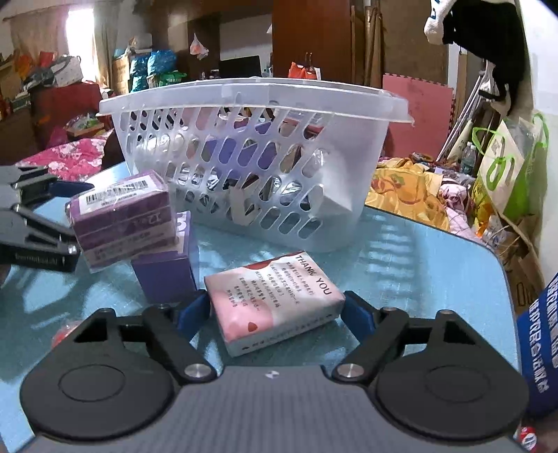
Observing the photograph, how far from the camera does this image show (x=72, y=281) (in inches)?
6.75

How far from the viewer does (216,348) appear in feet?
0.44

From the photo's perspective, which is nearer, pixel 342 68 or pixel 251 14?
pixel 342 68

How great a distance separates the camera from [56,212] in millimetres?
268

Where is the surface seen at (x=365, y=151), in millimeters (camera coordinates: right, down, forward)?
(58, -53, 156)

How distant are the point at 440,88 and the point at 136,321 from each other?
2.77 metres

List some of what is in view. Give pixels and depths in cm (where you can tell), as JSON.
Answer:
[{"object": "clear plastic basket", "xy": [244, 91]}, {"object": "table", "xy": [419, 261], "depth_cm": 20.4}]

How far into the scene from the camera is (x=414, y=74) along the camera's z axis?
6.363ft

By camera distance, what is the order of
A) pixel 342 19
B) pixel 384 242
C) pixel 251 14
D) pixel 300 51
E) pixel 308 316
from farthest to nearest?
1. pixel 251 14
2. pixel 300 51
3. pixel 342 19
4. pixel 384 242
5. pixel 308 316

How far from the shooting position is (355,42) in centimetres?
172.1

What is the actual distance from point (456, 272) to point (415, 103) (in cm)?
252.5

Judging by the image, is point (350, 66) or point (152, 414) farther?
point (350, 66)

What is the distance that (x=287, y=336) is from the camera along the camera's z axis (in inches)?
4.61

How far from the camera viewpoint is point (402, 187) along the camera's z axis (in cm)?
75.8

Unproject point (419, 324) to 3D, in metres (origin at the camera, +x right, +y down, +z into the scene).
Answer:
(0.052, 0.033, 0.079)

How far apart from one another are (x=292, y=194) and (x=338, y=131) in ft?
0.20

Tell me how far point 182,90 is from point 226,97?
37 millimetres

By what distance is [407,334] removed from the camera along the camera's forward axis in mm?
79
